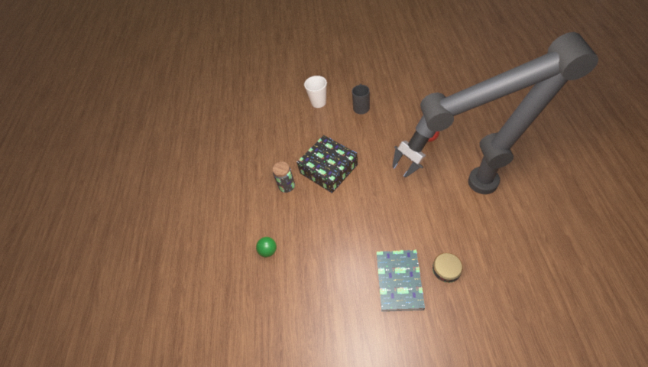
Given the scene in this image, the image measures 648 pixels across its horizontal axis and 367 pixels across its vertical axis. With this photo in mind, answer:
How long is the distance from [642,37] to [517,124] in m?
1.109

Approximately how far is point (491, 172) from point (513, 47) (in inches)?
31.39

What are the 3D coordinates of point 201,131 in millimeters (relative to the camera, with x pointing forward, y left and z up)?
(1608, 519, 222)

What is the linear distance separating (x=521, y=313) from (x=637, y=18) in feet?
4.990

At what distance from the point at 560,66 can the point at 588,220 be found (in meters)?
0.574

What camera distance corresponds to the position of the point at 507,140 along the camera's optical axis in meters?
1.092

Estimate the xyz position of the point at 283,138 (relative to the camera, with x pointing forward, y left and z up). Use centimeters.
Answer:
(153.1, 16.2, 18.0)

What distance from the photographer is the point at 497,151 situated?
1125mm

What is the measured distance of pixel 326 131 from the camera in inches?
60.07

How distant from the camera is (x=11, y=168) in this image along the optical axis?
1612 mm

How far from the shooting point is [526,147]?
1.374 m

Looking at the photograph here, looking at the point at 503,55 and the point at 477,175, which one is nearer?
the point at 477,175

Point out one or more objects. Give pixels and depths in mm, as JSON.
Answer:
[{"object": "cup", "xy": [317, 95], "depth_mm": 1539}, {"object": "book", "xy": [400, 280], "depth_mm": 1133}, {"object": "box", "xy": [328, 164], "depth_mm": 1344}, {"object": "mug", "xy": [361, 102], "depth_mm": 1501}]

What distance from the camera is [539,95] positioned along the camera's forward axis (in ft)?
3.155

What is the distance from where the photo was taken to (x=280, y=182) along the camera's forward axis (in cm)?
132.1

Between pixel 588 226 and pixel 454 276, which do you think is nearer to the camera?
pixel 454 276

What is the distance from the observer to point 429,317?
3.563 feet
